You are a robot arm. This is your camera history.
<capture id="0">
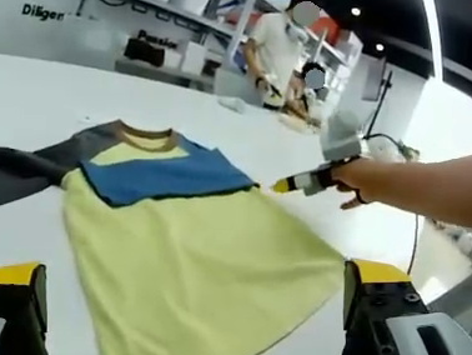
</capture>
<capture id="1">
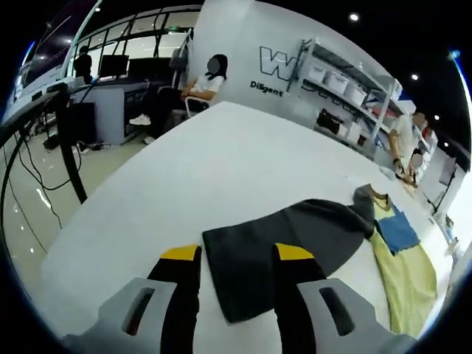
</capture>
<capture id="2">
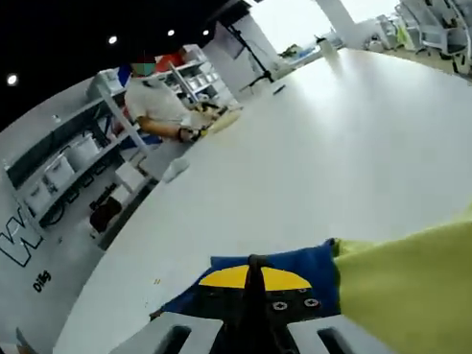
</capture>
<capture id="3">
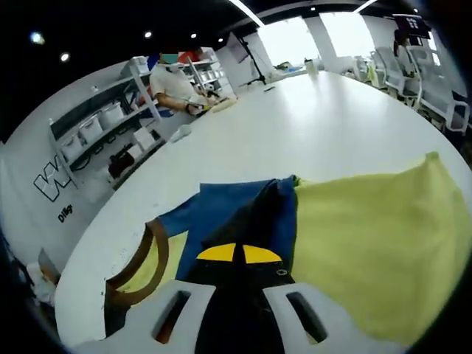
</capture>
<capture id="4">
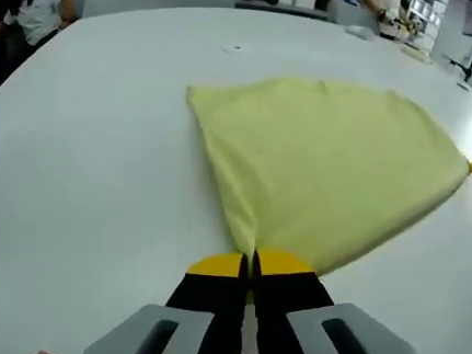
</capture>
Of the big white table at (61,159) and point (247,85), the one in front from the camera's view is the big white table at (61,159).
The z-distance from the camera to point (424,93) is 40.7 cm.
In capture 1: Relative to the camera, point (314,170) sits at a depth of 34.3 cm.
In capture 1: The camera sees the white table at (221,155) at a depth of 27.8 cm.
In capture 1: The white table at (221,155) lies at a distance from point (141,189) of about 15.5 cm.
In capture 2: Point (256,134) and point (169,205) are 32.9 cm apart.
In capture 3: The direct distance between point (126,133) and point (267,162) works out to 274.4 cm.
